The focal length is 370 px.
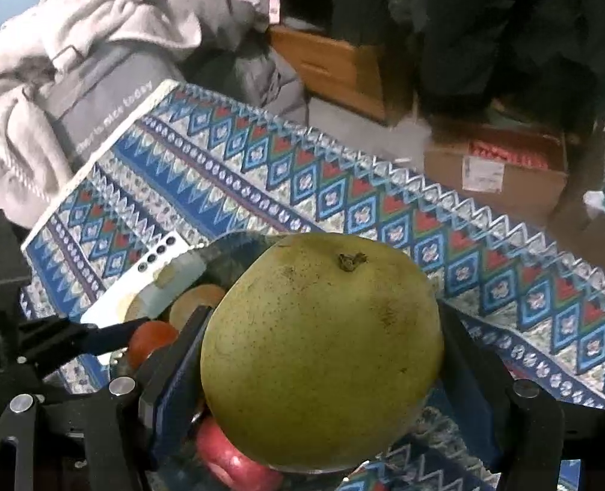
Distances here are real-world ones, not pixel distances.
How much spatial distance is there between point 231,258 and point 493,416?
32.7 centimetres

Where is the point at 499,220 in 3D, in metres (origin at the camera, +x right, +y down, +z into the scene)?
(0.171, -0.020, 0.290)

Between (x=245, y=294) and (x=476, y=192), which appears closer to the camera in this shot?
(x=245, y=294)

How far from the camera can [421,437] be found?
23.1 cm

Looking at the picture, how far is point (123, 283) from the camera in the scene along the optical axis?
14.89 inches

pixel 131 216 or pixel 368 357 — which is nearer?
pixel 368 357

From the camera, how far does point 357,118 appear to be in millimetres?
886

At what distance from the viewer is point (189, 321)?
4.16 inches

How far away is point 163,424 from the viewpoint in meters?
0.072

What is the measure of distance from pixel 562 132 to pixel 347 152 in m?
0.488

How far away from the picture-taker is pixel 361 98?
0.797 m

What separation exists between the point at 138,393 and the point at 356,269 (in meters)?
0.062

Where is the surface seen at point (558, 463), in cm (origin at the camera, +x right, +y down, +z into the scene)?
(4.7, 4.3, 4.9)

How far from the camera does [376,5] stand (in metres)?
0.453

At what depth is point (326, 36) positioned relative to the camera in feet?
2.445

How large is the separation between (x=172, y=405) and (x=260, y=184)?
0.333 metres

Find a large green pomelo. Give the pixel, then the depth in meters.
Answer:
(322,360), 0.081 meters

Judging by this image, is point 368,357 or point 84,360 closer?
point 368,357
